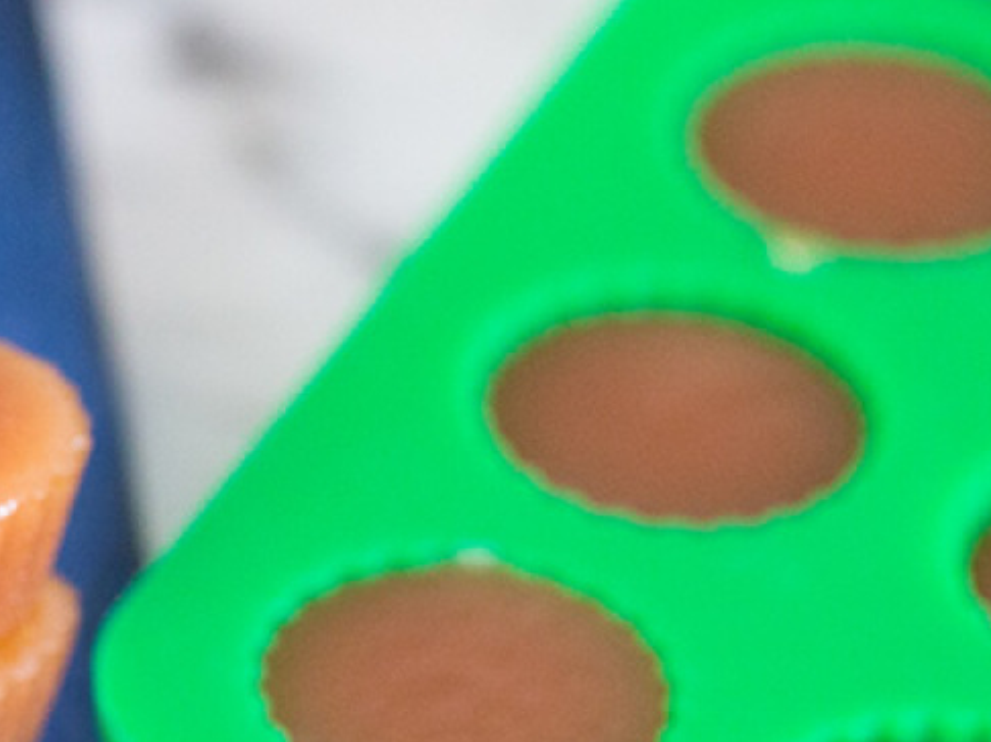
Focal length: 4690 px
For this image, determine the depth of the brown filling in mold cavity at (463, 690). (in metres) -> 0.374 metres, roughly.
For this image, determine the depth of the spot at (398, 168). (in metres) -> 0.490 metres, roughly.
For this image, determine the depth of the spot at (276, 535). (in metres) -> 0.386 metres, roughly.
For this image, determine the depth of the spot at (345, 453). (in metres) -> 0.395 metres, roughly.
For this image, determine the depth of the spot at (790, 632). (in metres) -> 0.379 metres, roughly.
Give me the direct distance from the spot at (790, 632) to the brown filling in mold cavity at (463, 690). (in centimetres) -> Looks like 2.7 centimetres.
